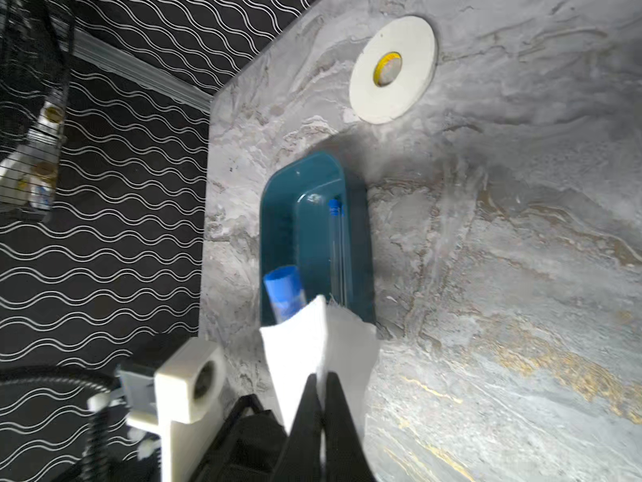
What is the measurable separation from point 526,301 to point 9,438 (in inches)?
31.63

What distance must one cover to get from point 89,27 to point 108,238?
16.15 inches

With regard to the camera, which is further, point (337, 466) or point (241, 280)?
point (241, 280)

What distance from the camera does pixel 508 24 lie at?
0.260 metres

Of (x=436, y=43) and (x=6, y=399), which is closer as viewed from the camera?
(x=436, y=43)

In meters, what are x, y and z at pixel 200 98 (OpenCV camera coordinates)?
(-0.333, -0.367, 0.743)

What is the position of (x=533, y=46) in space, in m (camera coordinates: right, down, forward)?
(0.199, -0.170, 0.244)

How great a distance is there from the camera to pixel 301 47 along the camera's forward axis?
1.588ft

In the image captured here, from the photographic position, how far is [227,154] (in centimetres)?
63.7

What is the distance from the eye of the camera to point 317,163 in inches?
14.12

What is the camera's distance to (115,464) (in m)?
0.199

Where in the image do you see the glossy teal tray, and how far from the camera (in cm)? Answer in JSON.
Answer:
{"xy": [276, 199], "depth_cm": 41.6}

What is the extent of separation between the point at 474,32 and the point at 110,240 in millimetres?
732

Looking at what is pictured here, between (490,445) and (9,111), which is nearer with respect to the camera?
(490,445)

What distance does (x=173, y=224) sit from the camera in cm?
69.4

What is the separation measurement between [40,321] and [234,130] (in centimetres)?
50.9

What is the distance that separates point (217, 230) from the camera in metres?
0.638

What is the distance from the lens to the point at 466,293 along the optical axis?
0.267 m
